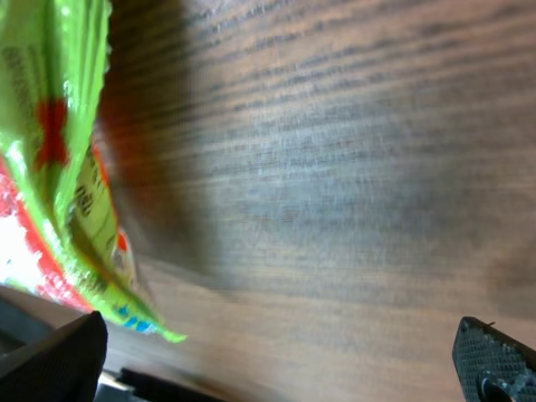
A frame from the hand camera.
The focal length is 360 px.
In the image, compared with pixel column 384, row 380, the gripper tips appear higher.
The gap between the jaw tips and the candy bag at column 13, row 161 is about 0.07 m.
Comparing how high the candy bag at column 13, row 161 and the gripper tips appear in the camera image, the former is higher.
